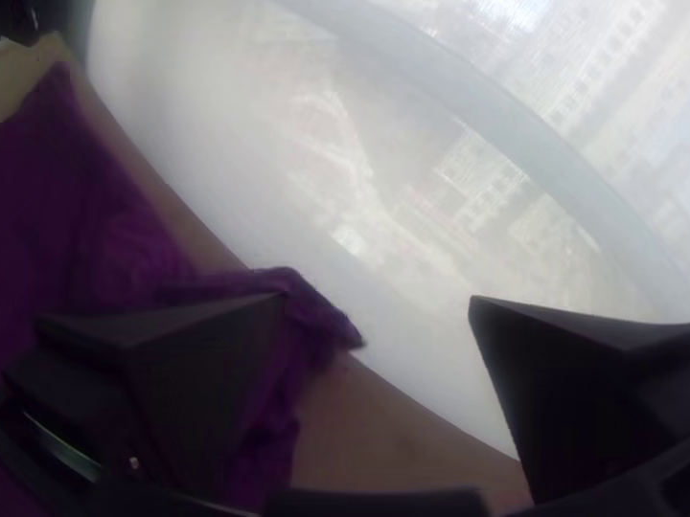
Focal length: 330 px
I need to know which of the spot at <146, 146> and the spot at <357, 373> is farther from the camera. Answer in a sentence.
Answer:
Between the spot at <146, 146> and the spot at <357, 373>, the more distant from the lens is the spot at <146, 146>.
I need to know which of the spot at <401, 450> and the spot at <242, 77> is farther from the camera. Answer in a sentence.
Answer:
Between the spot at <401, 450> and the spot at <242, 77>, the more distant from the lens is the spot at <242, 77>.
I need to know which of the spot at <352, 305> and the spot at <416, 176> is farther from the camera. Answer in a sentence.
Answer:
Between the spot at <352, 305> and the spot at <416, 176>, the more distant from the lens is the spot at <416, 176>.
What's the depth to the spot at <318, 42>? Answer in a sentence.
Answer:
From where the picture was taken, the spot at <318, 42> is about 0.390 metres away.
